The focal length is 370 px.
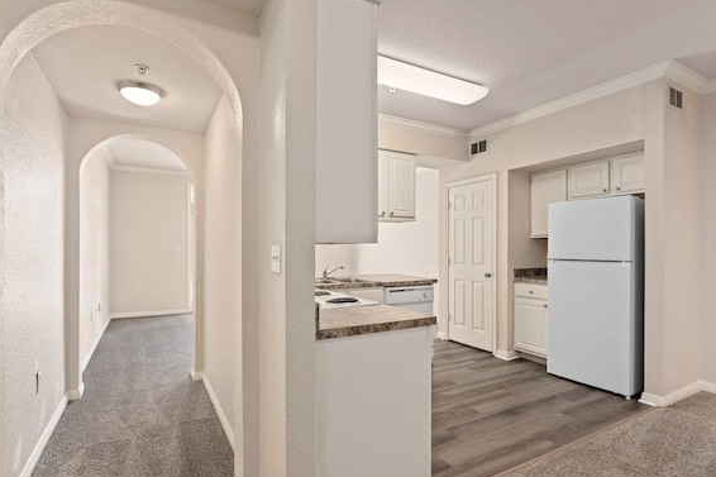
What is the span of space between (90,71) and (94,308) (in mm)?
3178

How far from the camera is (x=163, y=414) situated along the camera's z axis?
2721 millimetres

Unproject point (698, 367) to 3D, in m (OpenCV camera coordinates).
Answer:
(2.94, 1.12, 3.18)

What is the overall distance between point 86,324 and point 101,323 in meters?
1.43

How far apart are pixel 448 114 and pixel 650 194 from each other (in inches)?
75.9

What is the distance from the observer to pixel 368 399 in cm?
158

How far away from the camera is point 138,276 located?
6.31 metres

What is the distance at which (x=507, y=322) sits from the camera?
406 cm

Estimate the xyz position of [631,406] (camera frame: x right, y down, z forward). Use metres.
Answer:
(2.12, 1.31, 2.85)

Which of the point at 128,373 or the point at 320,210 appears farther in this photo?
the point at 128,373

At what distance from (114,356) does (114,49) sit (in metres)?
3.42

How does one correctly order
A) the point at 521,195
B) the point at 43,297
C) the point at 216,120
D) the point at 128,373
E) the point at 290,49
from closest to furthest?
the point at 290,49 → the point at 43,297 → the point at 216,120 → the point at 128,373 → the point at 521,195

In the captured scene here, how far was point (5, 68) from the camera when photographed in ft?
4.73

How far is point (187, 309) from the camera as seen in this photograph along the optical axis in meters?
6.70

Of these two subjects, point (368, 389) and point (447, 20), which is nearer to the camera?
point (368, 389)

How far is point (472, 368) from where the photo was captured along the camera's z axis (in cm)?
371

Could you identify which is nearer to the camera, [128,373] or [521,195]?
[128,373]

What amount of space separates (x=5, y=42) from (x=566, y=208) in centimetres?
386

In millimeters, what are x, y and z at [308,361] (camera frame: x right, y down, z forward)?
(-197, 486, 1436)

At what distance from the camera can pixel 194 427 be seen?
2.56 m

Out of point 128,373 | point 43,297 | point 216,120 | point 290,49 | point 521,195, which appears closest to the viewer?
point 290,49

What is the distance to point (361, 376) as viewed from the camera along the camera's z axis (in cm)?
157

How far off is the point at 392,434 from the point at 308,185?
1.16 metres
